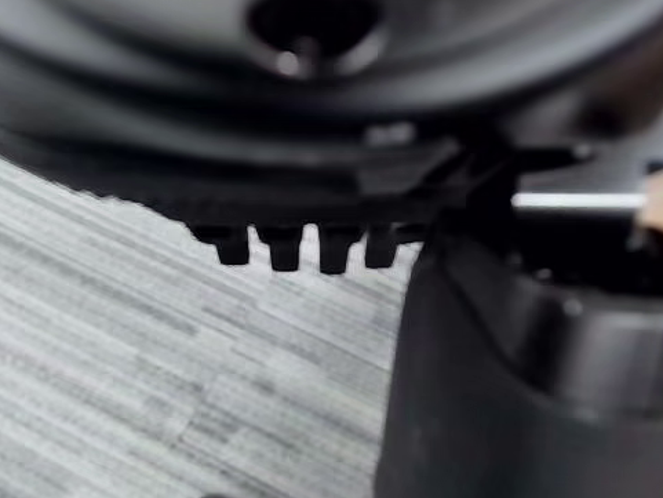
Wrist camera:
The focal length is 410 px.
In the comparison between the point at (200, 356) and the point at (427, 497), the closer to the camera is the point at (427, 497).
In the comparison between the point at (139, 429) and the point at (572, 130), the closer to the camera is the point at (572, 130).
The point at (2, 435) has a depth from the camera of 41.0cm.
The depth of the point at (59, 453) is 41.1cm.
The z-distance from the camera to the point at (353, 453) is 46.5cm.
